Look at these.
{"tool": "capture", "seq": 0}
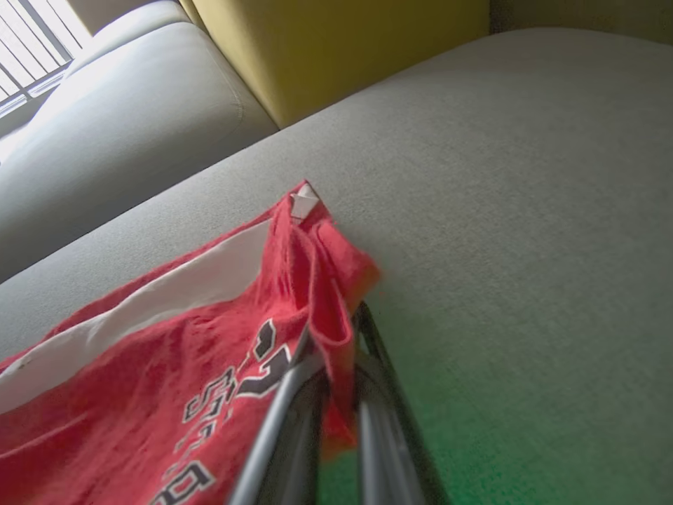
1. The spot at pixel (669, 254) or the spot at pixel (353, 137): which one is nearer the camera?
The spot at pixel (669, 254).
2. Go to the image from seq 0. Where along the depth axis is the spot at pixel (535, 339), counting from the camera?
Approximately 14.5 centimeters.
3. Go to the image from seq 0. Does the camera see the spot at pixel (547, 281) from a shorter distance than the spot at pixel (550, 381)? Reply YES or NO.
NO.
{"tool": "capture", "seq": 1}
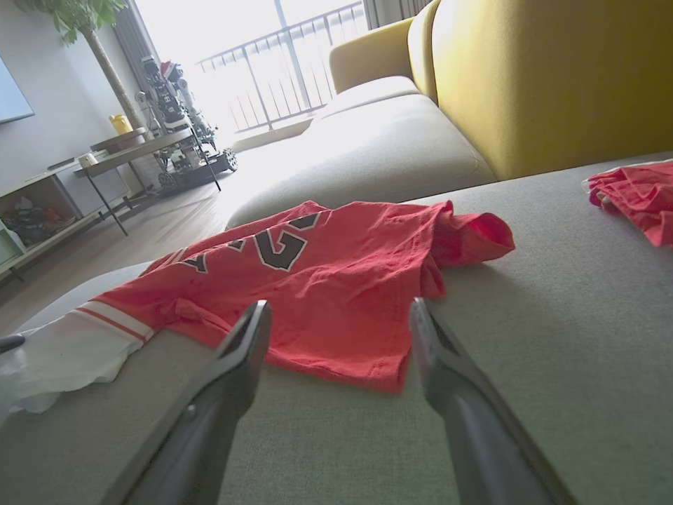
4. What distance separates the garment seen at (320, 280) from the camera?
Approximately 28.7 centimeters.
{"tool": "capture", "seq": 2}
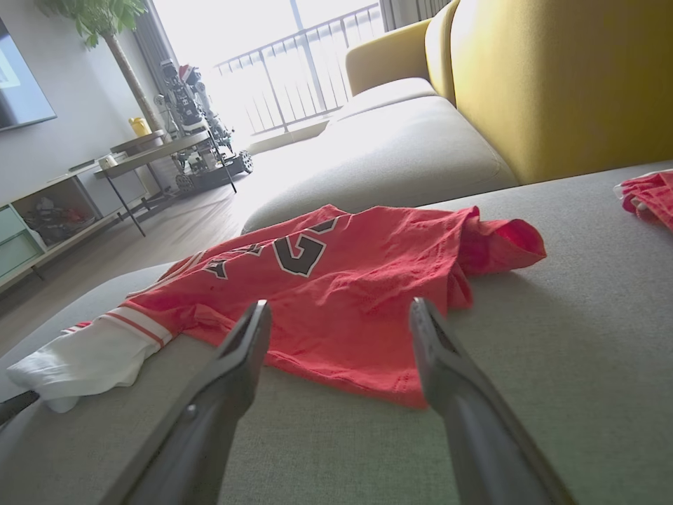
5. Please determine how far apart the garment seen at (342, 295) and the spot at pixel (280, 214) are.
Approximately 47.5 centimeters.
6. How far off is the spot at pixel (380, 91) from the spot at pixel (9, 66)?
Approximately 246.9 centimeters.
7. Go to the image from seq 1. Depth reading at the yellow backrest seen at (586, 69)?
Approximately 46.4 centimeters.
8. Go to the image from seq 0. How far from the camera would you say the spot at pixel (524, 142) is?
Approximately 22.6 centimeters.
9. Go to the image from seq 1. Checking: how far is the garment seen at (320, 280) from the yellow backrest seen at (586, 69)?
Approximately 47.7 centimeters.
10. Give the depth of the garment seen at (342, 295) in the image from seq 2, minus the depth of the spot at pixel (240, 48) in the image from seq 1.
-317.9 centimeters.
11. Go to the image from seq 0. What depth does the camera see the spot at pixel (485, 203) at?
Approximately 20.1 centimeters.
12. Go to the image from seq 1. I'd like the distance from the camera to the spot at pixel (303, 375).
Approximately 24.4 centimeters.
